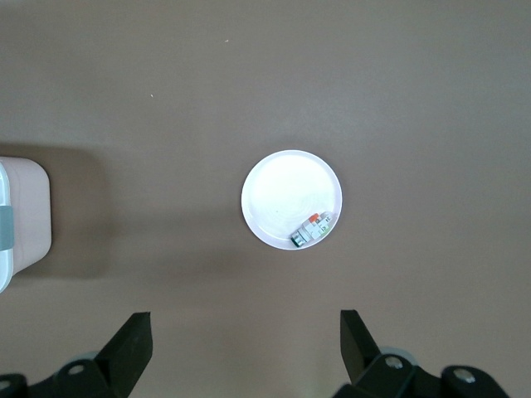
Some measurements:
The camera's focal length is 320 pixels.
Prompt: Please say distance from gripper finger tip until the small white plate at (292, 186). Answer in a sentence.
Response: The distance separating the small white plate from the fingertips is 447mm.

